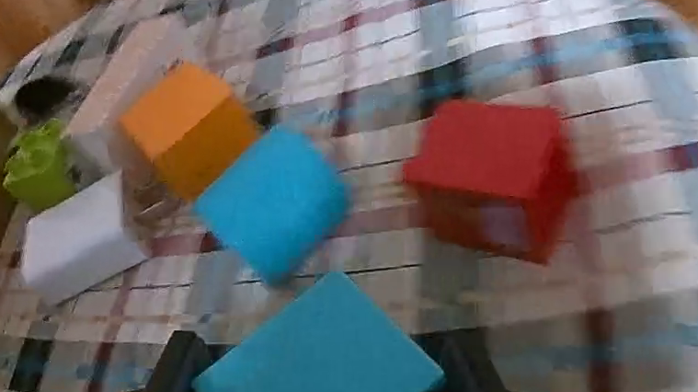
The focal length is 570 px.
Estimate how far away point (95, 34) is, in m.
0.35
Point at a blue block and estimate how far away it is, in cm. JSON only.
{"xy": [326, 380], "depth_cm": 9.7}
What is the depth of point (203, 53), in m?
0.29
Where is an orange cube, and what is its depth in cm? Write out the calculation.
Pixel: (188, 127)
Edges: (150, 163), (232, 91)
Size in the image = √((232 - 150)² + (163 - 91)²) = 109 px
True size ≈ 3.8 cm
Depth = focal length × true size / size in the image = 570 × 3.8 / 109 = 19.9 cm
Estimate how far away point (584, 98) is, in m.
0.17
